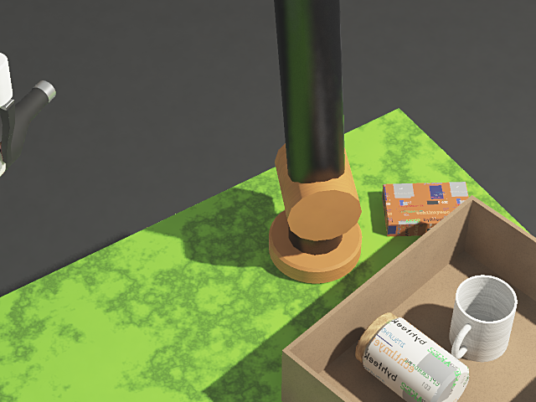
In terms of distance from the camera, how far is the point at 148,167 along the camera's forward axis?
318.6cm

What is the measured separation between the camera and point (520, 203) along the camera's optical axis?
311.0 centimetres

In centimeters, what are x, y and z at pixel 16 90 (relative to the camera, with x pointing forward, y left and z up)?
(336.9, 64.3, 28.1)

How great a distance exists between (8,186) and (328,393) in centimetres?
160.2

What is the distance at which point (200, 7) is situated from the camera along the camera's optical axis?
3.594 m

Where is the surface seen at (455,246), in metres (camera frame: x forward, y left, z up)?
(1.999, -0.284, -0.069)

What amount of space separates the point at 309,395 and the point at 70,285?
435mm

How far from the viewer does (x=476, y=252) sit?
6.603 ft

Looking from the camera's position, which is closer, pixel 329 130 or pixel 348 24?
pixel 329 130

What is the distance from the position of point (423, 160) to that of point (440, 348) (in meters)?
0.447

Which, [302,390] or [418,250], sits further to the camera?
[418,250]

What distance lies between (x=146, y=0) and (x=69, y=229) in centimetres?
83.9

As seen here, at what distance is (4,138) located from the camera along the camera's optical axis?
172.4cm

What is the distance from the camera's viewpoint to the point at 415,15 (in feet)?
11.715

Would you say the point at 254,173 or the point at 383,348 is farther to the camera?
the point at 254,173

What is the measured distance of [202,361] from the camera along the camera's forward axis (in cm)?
189.9

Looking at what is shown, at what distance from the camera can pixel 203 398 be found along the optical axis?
1.857m
